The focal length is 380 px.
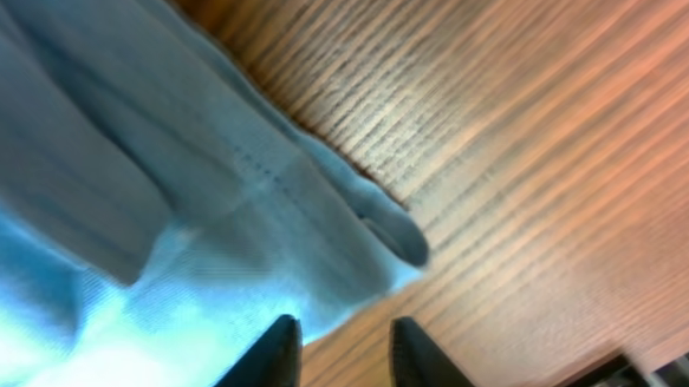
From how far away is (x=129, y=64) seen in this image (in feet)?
0.237

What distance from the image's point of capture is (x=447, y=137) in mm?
100

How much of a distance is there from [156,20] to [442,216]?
88 millimetres

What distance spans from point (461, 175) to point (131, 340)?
0.107 metres

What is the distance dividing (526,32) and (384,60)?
0.112ft

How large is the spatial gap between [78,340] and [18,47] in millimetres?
77

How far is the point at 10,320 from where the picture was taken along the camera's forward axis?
0.291ft

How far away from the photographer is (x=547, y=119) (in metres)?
0.104

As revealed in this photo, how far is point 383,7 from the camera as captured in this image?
7.7 centimetres

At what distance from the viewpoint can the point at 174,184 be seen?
0.088 meters

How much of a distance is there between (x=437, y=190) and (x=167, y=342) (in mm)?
93

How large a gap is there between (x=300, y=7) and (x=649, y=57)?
0.092m

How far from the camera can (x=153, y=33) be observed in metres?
0.070

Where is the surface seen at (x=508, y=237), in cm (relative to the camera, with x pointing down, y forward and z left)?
(1.5, 13.0, -5.6)

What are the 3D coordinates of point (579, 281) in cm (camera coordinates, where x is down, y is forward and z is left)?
(3.7, 15.8, -9.8)

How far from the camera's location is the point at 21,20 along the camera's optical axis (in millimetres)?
65

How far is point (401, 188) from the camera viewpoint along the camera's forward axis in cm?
10.6

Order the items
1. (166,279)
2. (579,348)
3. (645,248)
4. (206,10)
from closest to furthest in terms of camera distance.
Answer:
(206,10) < (166,279) < (645,248) < (579,348)

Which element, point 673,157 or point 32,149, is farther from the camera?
point 673,157

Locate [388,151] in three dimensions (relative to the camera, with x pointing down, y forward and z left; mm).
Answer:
(-11, 98, -11)

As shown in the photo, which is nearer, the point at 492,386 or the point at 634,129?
the point at 634,129

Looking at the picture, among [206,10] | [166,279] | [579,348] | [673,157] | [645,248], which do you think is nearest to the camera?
[206,10]
